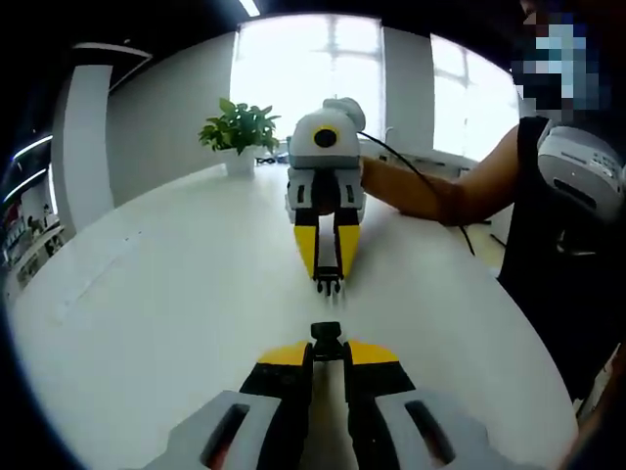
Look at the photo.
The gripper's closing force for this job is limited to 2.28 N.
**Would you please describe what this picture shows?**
A wide-angle view across a white table shows a grey, black and yellow gripper in the foreground facing a similar one held by a person in dark clothing, with a potted plant and bright windows behind.

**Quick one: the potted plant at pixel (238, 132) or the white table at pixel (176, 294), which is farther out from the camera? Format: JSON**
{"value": "potted plant"}

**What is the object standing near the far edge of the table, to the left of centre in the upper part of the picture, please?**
A leafy green plant in a white pot

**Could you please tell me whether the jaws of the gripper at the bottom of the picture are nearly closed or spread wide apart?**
The jaws are nearly closed, with their tips close together.

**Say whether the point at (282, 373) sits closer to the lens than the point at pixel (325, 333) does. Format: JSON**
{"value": true}

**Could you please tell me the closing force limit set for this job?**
The closing force limit is 2.28 N.

